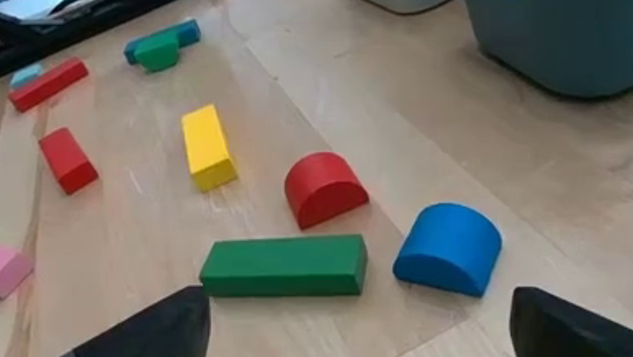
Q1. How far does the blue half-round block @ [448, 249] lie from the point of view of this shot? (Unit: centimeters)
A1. Approx. 20.2 cm

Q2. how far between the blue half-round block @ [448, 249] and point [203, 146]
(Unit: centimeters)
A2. Approx. 17.8 cm

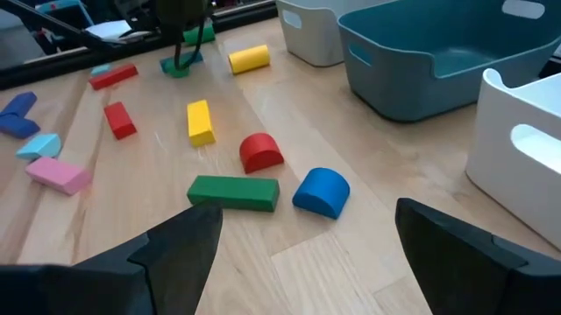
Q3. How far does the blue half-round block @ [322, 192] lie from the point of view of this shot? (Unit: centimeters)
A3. Approx. 20.6 cm

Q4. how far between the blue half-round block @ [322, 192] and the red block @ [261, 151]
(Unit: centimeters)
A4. Approx. 7.3 cm

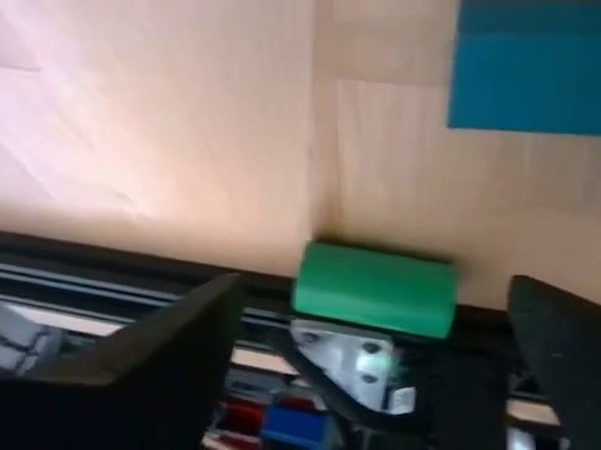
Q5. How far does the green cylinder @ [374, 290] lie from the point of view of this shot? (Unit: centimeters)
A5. Approx. 15.4 cm

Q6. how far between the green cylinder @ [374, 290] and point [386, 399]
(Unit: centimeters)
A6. Approx. 6.5 cm

